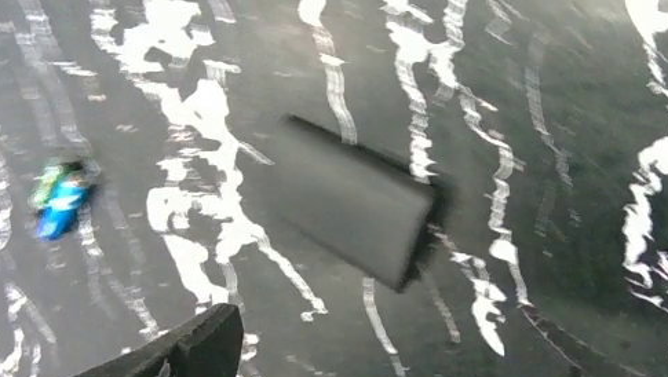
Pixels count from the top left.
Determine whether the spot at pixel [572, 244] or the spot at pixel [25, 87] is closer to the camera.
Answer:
the spot at pixel [572, 244]
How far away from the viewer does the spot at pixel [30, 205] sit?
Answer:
31.7 cm
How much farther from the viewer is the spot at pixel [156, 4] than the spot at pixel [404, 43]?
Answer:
5.1 cm
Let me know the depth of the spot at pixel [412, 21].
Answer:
18.2 cm
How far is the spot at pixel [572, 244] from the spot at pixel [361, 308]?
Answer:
8.3 cm
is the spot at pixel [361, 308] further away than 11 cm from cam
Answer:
yep
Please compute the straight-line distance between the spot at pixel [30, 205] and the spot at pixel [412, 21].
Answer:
22.9 cm
